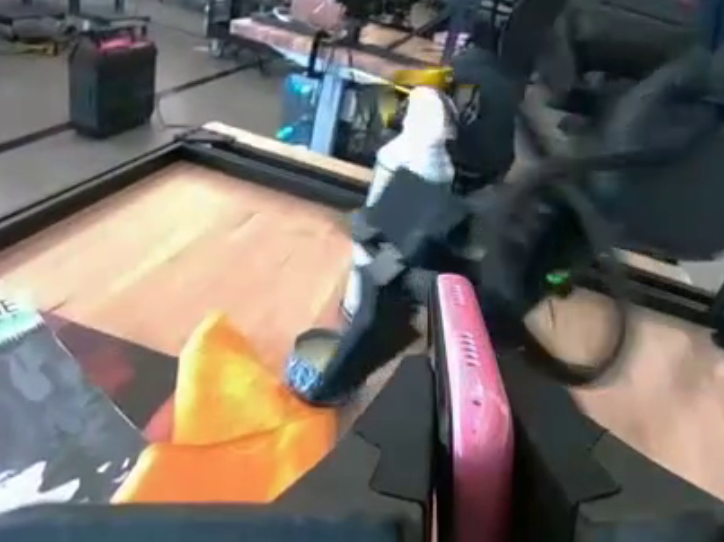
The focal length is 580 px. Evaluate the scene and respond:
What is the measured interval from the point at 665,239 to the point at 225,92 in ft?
11.955

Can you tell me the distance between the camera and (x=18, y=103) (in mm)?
2808

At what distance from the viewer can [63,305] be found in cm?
47.6

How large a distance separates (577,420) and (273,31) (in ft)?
7.382

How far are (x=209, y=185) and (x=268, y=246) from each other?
15.4cm

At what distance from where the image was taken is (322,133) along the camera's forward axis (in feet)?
7.652

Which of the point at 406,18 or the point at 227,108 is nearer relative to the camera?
the point at 406,18

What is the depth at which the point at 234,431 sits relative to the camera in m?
0.374

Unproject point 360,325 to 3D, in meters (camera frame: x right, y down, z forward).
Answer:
(0.000, 0.030, 0.317)

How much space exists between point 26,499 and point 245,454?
4.49 inches

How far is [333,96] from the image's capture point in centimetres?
222.2

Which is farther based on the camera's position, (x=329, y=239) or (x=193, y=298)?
(x=329, y=239)

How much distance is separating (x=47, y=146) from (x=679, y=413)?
2.608 m

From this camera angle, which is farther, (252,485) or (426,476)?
(252,485)

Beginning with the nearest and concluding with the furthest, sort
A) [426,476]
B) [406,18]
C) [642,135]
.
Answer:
1. [426,476]
2. [642,135]
3. [406,18]

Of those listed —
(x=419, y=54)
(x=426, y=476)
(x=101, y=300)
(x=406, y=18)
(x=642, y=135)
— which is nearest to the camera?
(x=426, y=476)

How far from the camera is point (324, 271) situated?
0.613 metres

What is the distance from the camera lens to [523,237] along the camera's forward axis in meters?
0.264

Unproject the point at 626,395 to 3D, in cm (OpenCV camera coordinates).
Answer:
(25.1, 11.9, 53.5)

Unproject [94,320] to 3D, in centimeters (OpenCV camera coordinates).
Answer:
(-20.9, 3.9, 46.8)

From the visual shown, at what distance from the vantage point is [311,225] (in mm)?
700

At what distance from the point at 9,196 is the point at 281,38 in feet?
3.571

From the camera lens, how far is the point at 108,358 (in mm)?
427
